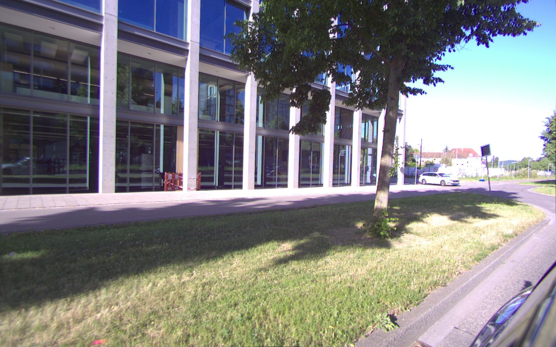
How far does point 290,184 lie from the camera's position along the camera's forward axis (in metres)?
19.6

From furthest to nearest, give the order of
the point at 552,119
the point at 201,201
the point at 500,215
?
the point at 552,119 → the point at 201,201 → the point at 500,215

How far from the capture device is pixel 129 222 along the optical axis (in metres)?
7.17

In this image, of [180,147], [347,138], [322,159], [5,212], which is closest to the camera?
[5,212]

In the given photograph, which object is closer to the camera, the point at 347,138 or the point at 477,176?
the point at 347,138

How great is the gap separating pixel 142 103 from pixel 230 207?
67.3 ft

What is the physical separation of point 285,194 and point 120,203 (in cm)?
762

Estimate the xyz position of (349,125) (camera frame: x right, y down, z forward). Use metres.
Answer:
(6.88, -3.93, 26.36)

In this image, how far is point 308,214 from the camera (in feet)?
27.6

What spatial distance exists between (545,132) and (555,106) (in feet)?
9.45

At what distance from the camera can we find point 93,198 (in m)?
10.3

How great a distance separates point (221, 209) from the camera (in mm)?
9516

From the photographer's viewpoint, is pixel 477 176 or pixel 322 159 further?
pixel 477 176

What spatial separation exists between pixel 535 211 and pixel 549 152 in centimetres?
3152

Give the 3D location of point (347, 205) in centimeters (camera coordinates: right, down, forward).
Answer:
(274, 127, 1082)

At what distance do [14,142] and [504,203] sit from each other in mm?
20832

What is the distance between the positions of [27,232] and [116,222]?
165 cm

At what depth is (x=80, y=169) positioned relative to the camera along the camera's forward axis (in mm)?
13246

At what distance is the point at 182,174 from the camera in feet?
51.4

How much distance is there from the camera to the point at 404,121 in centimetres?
2946

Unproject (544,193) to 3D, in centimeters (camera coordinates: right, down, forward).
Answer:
(1887, 157, 2008)

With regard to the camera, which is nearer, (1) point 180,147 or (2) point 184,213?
(2) point 184,213

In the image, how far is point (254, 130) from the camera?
17.1 m
